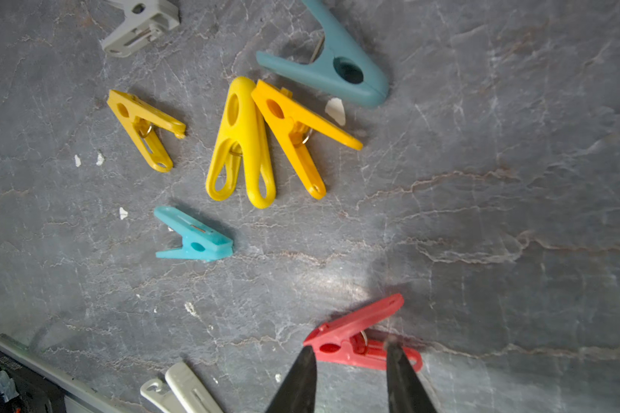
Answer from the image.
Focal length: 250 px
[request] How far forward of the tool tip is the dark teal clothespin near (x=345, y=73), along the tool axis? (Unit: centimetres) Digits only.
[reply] 5.3
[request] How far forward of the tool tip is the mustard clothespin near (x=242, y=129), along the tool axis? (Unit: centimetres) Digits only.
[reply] 6.0
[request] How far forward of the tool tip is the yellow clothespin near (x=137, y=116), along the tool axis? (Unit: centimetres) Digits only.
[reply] 9.3
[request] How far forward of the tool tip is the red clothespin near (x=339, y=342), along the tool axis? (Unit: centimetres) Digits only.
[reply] 2.0
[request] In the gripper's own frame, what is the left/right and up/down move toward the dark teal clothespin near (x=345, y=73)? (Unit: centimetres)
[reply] 0.1 to the left, then 9.1 up
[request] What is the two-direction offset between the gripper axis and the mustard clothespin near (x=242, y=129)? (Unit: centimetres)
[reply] 5.0 to the left, then 6.9 up
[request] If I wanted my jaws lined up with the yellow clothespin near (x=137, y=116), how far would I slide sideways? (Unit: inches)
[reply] 4.8 to the left
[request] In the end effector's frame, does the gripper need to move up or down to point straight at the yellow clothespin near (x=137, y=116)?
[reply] up
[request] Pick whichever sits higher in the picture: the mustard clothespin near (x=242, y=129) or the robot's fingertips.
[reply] the mustard clothespin near (x=242, y=129)
